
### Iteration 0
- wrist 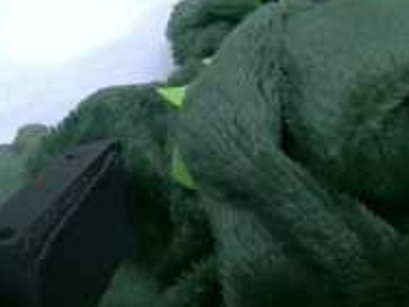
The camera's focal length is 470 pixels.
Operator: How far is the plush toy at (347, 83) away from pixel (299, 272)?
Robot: It's about 3.3 cm.

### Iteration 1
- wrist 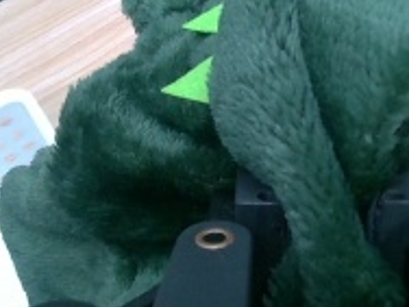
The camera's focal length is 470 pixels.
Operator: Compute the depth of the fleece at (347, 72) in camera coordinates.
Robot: Looks like 7.6 cm.
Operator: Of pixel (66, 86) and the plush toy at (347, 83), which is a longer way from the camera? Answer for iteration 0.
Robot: Pixel (66, 86).
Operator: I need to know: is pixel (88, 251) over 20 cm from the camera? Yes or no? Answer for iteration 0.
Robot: no
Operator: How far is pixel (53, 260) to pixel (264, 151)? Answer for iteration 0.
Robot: ~3.6 cm
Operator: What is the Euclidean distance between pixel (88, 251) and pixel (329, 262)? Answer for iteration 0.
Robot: I get 4.0 cm.
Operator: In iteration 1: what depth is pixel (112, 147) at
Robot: Estimated at 11.1 cm.
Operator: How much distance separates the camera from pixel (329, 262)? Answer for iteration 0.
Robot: The camera is 7.6 cm from pixel (329, 262).
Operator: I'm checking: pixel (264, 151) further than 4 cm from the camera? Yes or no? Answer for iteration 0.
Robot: yes
